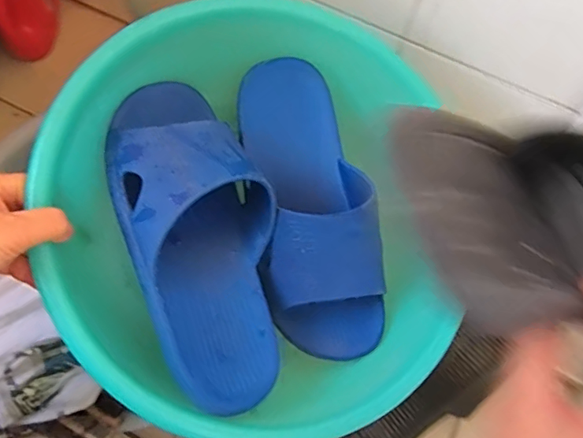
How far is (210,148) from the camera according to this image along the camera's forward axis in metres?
0.401

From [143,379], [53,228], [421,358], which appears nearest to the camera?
[53,228]

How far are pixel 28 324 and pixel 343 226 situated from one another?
11.43 inches

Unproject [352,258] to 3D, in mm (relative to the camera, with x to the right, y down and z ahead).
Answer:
(50, 32, 422)

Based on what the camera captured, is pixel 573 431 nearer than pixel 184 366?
Yes

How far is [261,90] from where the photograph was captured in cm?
46.7

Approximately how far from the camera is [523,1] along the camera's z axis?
476 millimetres

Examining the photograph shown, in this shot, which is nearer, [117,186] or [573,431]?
[573,431]

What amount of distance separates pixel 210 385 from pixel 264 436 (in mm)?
54

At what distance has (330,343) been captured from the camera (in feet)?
1.482

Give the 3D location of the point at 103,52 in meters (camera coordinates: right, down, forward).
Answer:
(-0.138, -0.122, 0.379)

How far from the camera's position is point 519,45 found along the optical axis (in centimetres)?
51.3

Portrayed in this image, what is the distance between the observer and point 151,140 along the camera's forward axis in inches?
15.49

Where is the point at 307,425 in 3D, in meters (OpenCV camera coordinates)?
(0.012, 0.152, 0.382)

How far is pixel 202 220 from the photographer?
42.8cm

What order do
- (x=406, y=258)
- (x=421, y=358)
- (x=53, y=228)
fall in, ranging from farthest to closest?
(x=406, y=258) > (x=421, y=358) > (x=53, y=228)

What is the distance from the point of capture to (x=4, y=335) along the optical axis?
449mm

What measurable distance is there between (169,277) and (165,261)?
14 mm

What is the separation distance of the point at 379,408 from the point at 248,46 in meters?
0.320

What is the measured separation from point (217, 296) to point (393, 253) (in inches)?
6.54

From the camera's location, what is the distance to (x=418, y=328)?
1.416 feet

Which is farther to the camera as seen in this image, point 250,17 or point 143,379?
point 250,17

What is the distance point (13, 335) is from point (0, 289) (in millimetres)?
43
